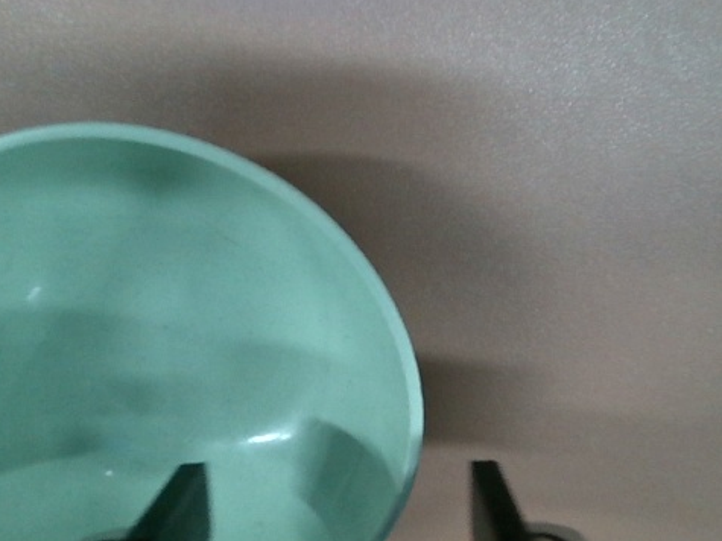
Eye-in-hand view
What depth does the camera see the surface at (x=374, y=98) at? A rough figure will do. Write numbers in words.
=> One hundred sixty millimetres
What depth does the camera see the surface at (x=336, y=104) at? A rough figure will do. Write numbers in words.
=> One hundred sixty-one millimetres
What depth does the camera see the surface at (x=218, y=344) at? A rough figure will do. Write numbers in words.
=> One hundred eighty millimetres
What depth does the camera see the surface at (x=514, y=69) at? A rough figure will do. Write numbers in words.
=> One hundred fifty-four millimetres
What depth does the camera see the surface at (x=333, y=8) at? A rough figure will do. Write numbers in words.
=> One hundred fifty-four millimetres
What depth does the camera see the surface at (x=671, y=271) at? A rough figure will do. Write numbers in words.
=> One hundred sixty-six millimetres
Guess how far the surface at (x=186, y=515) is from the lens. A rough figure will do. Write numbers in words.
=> One hundred thirty-nine millimetres
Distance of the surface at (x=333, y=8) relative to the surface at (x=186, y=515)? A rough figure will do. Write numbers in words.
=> One hundred thirty-two millimetres
